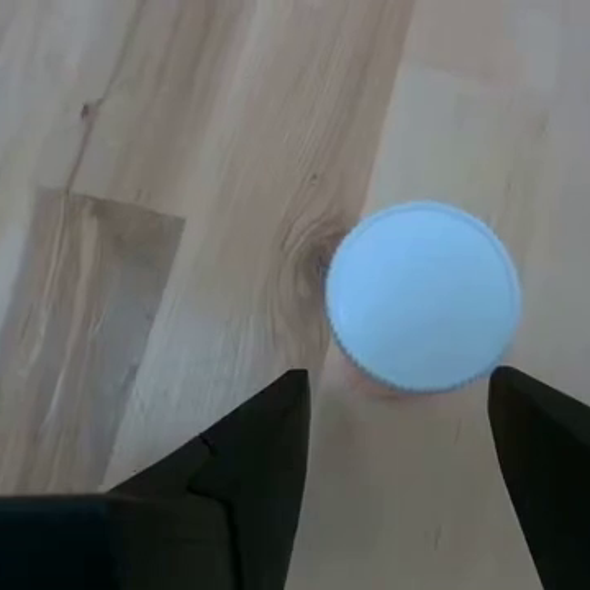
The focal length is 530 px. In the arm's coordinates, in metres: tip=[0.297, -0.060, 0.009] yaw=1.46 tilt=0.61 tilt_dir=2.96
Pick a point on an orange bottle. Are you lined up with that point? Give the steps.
Orange bottle: pixel (423, 299)
Going straight down, the gripper lands at: (400, 393)
Error right in the picture ≈ -0.003 m
Error up in the picture ≈ 0.009 m
Picture right, in the arm's axes = (cos(yaw), sin(yaw)) = (cos(1.46), sin(1.46)) = (0.111, 0.994)
Picture up, in the arm's axes = (-sin(yaw), cos(yaw)) = (-0.994, 0.111)
Move = error right × picture right + error up × picture up = -0.003 × (0.111, 0.994) + 0.009 × (-0.994, 0.111) = (-0.009, -0.002) m
New position = tip + move = (0.297, -0.060) + (-0.009, -0.002) = (0.288, -0.062) m
Length of the move = √((-0.009)² + (-0.002)²) = 0.009 m
Lined up (within 0.02 m)? 0.009 < 0.02, so yes
